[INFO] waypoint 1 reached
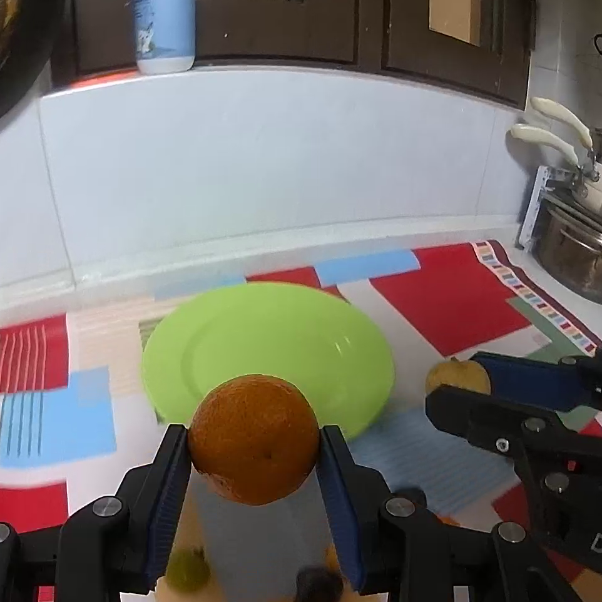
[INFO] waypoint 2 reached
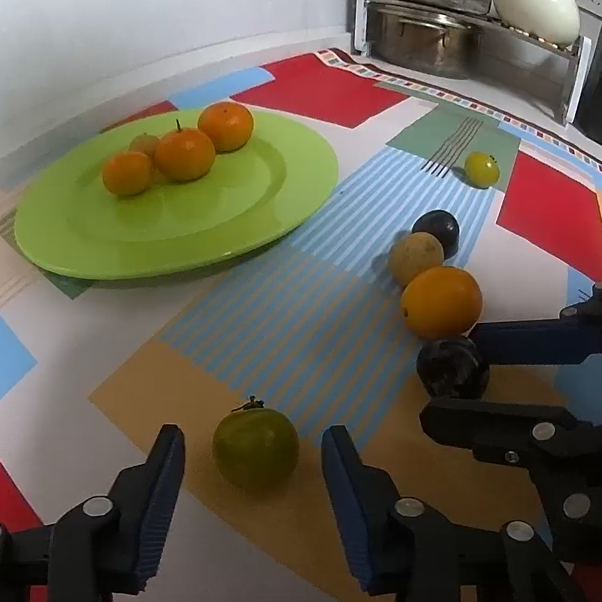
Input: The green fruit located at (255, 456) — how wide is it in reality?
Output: Around 1.1 inches
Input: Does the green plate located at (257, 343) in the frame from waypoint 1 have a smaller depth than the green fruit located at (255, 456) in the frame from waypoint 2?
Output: Nope
